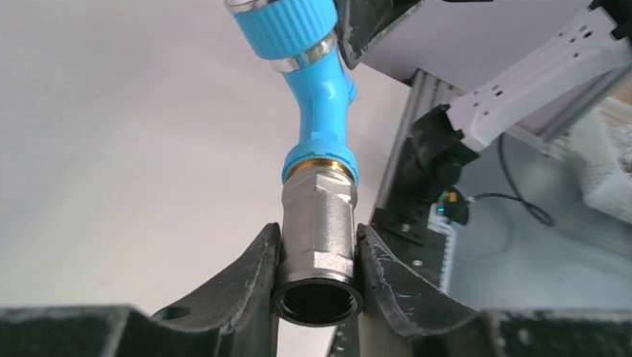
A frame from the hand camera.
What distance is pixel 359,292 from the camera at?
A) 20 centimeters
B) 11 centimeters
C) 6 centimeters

B

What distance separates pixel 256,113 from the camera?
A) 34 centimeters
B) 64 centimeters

B

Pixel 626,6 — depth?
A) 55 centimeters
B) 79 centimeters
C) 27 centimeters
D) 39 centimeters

D

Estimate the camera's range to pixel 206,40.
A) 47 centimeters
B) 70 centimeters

B

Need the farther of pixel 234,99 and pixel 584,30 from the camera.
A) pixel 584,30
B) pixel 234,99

B

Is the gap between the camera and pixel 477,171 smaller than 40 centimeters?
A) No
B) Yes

A

